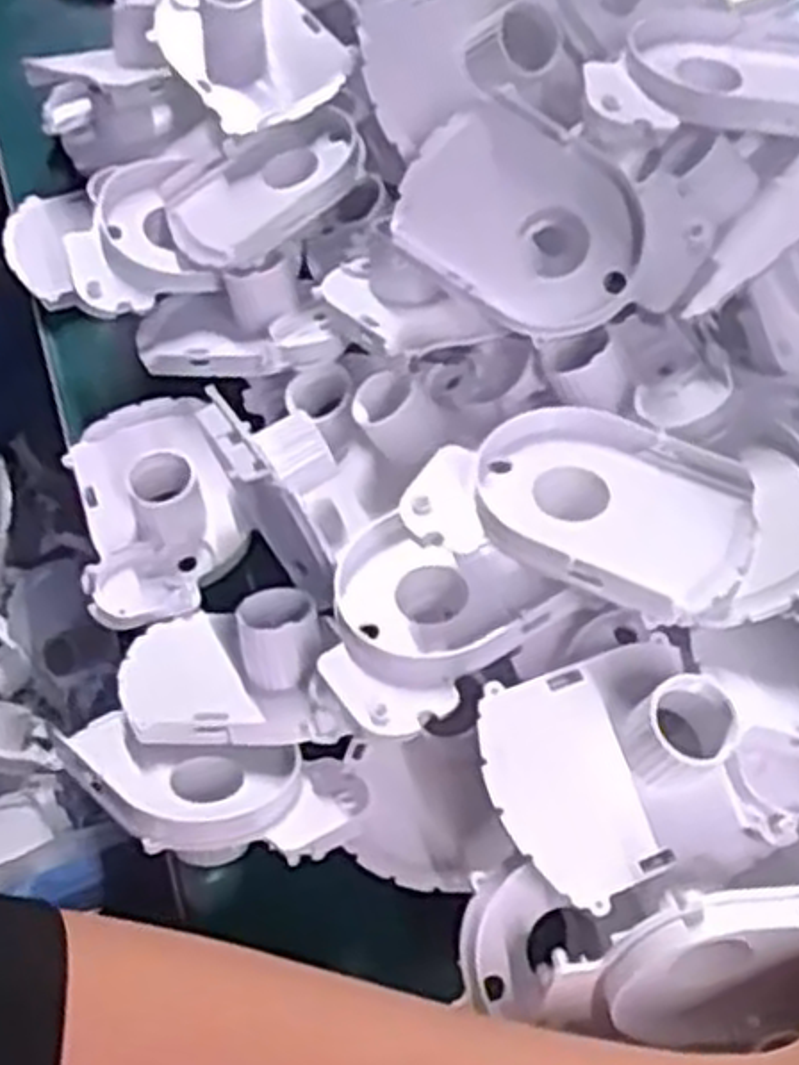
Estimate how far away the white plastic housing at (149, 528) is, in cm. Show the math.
Opposite edges: (159, 397), (159, 622)
True size: about 8.9 cm
Size in pixels = 622 - 397 = 225 px
Focal length: about 1200 px
Distance = focal length * true size / size in pixels = 1200 * 8.9 / 225 = 47.5 cm
